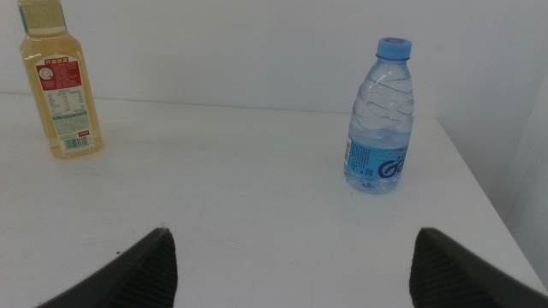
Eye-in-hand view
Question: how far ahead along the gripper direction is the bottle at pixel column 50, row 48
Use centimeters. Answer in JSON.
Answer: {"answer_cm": 32.6}

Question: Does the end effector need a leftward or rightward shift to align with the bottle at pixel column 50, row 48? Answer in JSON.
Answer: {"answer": "left"}

